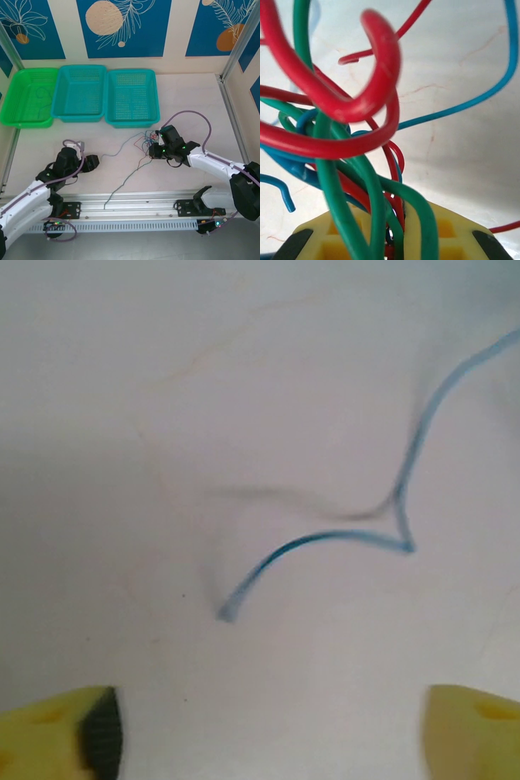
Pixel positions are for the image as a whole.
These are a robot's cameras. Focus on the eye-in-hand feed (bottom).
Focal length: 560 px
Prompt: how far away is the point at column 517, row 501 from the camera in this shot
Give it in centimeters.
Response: 24.8 centimeters.

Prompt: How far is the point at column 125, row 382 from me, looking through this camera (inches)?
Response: 6.0 inches.

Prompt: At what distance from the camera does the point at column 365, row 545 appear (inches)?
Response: 7.5 inches.

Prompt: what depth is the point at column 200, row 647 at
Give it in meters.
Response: 0.151 meters.

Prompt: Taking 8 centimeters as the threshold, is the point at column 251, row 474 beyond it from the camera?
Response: Yes.

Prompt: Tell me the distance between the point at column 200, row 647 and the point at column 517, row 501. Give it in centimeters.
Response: 16.9 centimeters.

